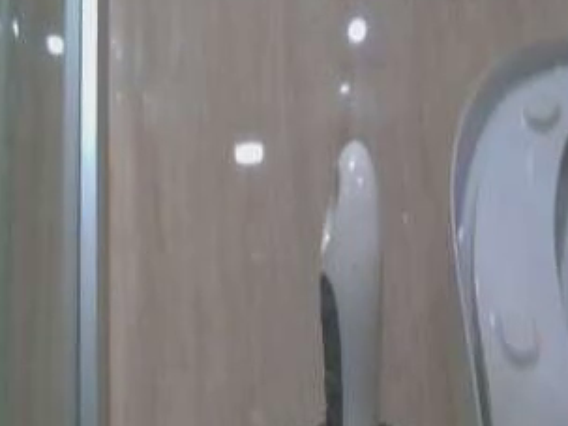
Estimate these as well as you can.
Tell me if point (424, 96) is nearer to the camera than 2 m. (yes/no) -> Yes
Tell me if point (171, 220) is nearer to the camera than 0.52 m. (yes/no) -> No
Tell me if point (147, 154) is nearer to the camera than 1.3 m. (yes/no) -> Yes
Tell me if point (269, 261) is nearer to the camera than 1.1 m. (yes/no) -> Yes
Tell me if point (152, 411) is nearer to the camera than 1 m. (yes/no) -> Yes
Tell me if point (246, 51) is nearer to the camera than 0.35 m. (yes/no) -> No
